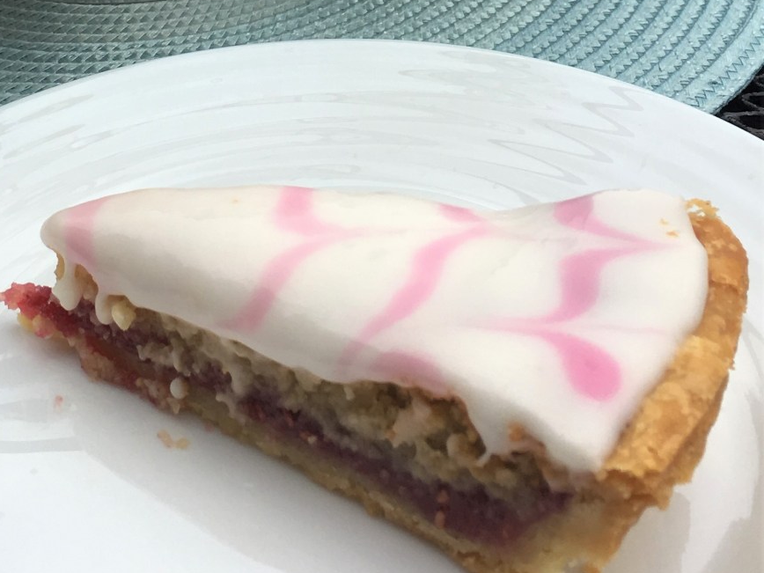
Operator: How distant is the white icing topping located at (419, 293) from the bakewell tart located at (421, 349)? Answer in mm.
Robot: approximately 10 millimetres
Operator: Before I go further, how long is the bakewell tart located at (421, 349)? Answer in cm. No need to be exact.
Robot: approximately 11 centimetres
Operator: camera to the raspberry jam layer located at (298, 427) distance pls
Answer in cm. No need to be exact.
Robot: approximately 31 centimetres
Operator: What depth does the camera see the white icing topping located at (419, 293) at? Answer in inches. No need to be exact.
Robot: approximately 12 inches
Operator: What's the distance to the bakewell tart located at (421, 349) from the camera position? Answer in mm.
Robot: approximately 286 millimetres
